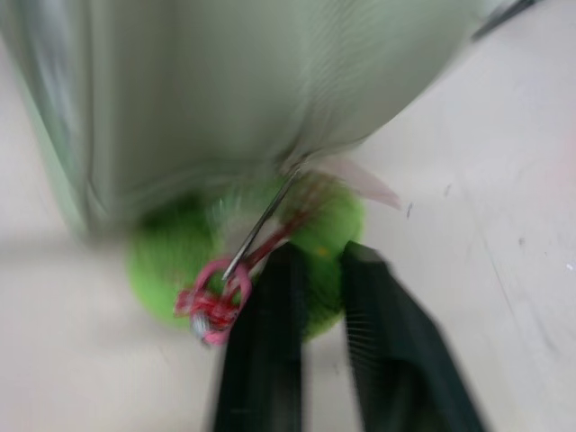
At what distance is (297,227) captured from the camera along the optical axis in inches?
3.94

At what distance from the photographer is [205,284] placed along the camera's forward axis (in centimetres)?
10.1

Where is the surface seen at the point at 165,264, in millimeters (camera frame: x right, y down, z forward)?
(-36, 14, 107)

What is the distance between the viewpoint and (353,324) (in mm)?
76

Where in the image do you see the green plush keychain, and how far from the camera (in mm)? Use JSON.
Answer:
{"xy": [179, 261], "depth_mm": 106}

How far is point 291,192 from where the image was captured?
0.339 feet

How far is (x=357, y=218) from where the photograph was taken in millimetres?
103

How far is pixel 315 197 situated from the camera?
102 mm

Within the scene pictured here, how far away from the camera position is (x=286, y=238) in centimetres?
10.0

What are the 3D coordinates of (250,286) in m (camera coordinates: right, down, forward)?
(-0.009, 0.020, 0.100)

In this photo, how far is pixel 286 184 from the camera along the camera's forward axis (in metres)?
0.10
